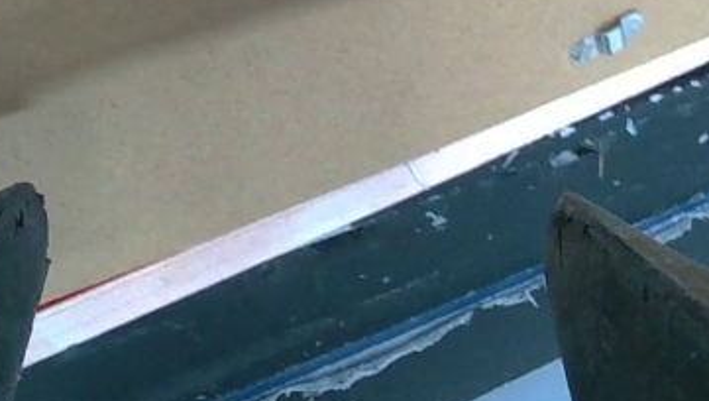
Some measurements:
[INFO] range to pixel (558, 164): 29.3 centimeters
[INFO] pixel (48, 171) distance from lens: 18.6 centimeters
[INFO] proximity winner pixel (252, 274) vs pixel (383, 85): pixel (383, 85)
[INFO] spatial distance pixel (307, 368) to pixel (383, 85): 11.4 centimeters
[INFO] pixel (48, 171) distance from pixel (252, 274): 8.1 centimeters
[INFO] foreground pick, pixel (397, 177) vs pixel (307, 368): pixel (397, 177)
[INFO] camera-to-pixel (474, 264) distance: 30.2 centimeters
